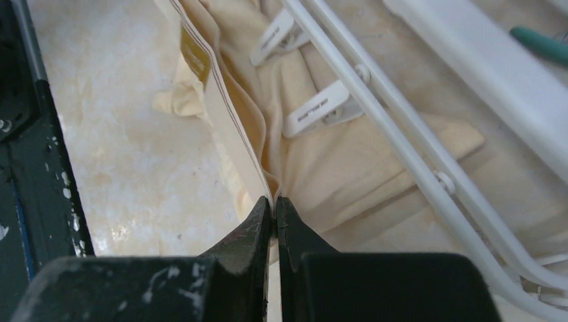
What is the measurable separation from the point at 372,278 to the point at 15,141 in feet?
1.340

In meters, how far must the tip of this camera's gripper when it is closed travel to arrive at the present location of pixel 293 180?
0.042

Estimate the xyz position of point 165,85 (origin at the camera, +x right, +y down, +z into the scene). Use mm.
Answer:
(-106, -69, 258)

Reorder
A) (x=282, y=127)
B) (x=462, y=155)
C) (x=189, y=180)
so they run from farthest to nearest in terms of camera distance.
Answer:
(x=189, y=180) > (x=282, y=127) > (x=462, y=155)

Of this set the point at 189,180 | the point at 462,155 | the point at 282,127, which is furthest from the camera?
the point at 189,180

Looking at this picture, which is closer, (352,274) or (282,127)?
(352,274)

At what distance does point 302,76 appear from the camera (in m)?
0.204

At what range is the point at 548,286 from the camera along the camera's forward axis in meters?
0.116

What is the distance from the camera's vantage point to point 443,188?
129 millimetres

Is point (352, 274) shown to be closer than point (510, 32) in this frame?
Yes

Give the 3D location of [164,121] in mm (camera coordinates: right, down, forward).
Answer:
(-104, -36, 251)

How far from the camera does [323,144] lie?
191 mm

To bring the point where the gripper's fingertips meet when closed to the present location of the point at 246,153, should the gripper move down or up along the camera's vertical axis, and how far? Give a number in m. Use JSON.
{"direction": "up", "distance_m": 0.026}

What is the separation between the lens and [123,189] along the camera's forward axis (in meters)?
0.253

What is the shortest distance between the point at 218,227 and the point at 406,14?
186mm

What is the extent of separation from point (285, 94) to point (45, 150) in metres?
0.263

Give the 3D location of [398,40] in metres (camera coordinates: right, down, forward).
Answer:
(0.078, -0.084, 0.197)

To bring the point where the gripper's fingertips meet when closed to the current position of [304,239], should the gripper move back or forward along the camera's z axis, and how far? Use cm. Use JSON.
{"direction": "back", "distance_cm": 6.0}

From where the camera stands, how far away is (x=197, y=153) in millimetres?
233

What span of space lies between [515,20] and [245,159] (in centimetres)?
18.6

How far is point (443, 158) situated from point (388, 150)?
46 millimetres

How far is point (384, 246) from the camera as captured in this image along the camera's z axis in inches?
6.96

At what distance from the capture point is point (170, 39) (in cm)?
26.6

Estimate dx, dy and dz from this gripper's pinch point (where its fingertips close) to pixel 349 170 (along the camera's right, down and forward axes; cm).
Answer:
(4.5, -1.6, 3.3)

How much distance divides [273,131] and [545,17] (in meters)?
0.176

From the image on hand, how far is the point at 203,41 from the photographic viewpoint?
0.202m

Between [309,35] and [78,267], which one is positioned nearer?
[78,267]
